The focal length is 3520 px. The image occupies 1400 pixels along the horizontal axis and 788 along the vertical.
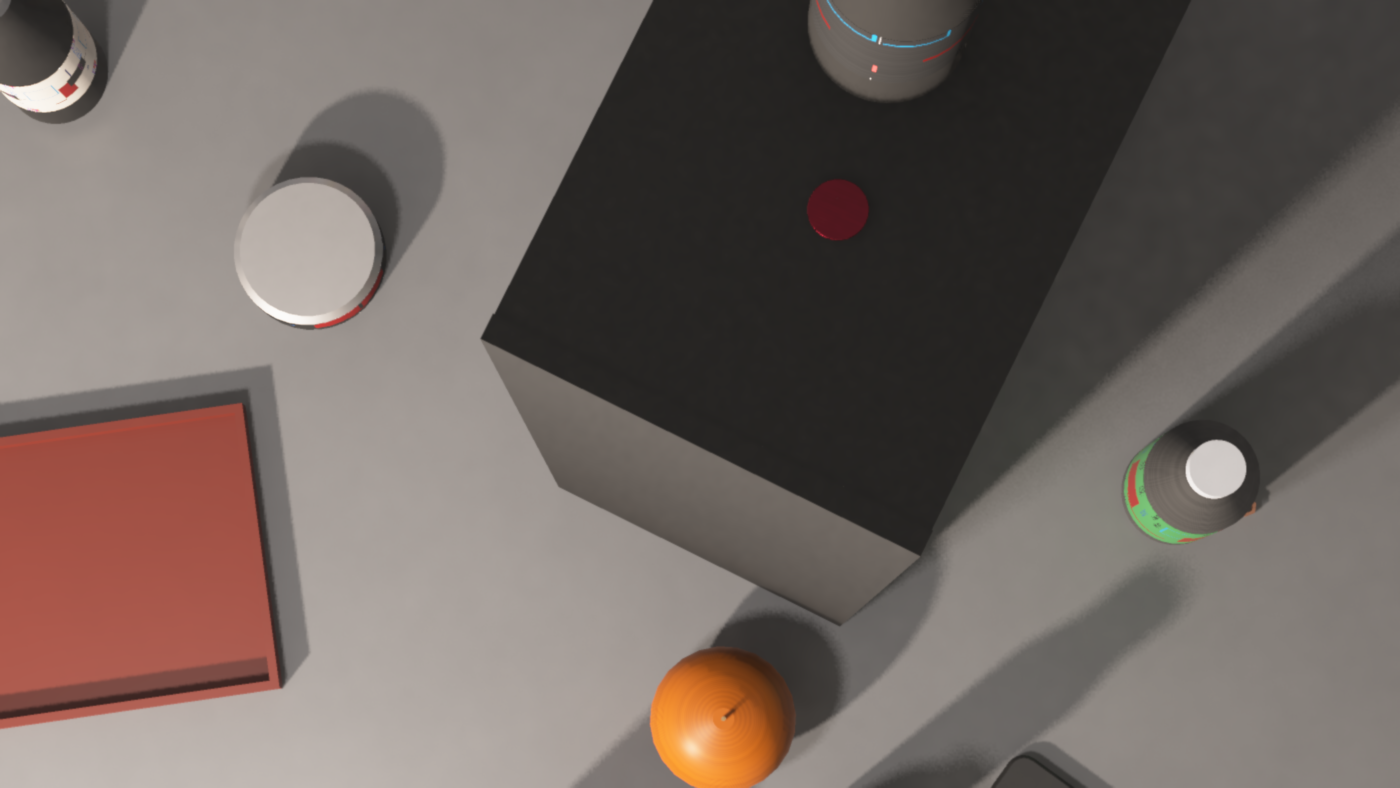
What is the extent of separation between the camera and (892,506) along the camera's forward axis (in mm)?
1292

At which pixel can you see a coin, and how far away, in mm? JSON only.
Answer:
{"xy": [838, 209], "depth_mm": 1301}

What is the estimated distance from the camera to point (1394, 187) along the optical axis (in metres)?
2.05

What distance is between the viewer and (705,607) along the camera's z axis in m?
2.02

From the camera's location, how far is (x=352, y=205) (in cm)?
201.1

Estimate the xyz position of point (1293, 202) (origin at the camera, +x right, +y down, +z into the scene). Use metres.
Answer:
(0.345, -0.111, 2.047)

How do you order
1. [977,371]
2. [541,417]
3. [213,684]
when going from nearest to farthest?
1. [977,371]
2. [541,417]
3. [213,684]

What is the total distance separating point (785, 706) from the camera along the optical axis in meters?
1.96

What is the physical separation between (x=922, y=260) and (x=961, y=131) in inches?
1.99

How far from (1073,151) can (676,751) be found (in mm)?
723

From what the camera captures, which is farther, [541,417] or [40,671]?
[40,671]

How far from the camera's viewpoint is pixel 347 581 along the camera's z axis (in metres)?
2.02

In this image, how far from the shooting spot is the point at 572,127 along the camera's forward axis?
6.729 ft

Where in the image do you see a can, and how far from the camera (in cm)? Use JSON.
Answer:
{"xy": [310, 253], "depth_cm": 200.8}

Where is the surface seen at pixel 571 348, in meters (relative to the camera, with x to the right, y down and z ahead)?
(-0.047, -0.017, 1.298)

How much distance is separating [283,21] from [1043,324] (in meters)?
0.48

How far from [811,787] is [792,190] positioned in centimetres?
77.0

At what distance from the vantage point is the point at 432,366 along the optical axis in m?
2.04
